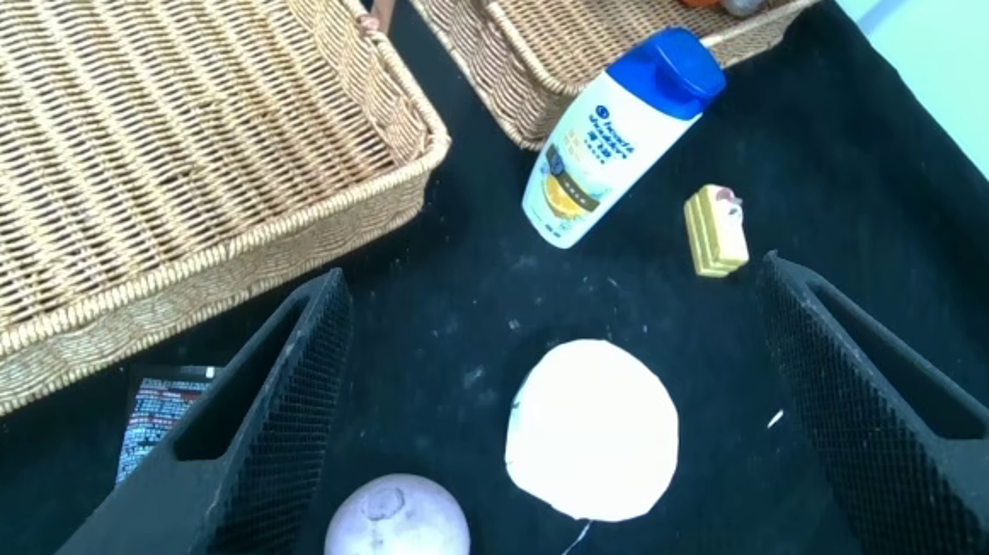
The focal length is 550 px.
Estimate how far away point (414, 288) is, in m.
0.350
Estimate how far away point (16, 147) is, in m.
0.293
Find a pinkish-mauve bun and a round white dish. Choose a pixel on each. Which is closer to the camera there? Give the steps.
Pinkish-mauve bun: pixel (397, 540), depth ≈ 24.7 cm
Round white dish: pixel (591, 428), depth ≈ 31.5 cm
Comparison: 24.7 < 31.5
Answer: pinkish-mauve bun
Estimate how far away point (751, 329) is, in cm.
43.5
